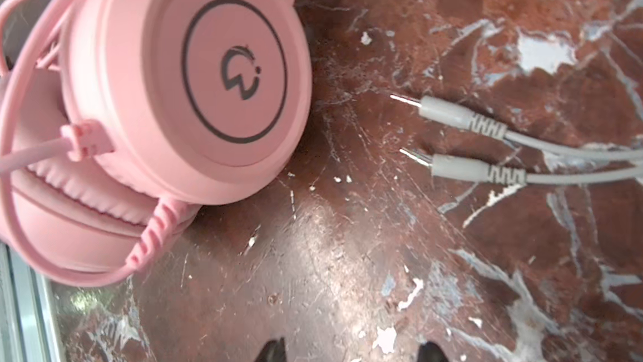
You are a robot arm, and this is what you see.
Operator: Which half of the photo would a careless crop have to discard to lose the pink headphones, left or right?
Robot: left
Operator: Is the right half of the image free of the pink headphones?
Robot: yes
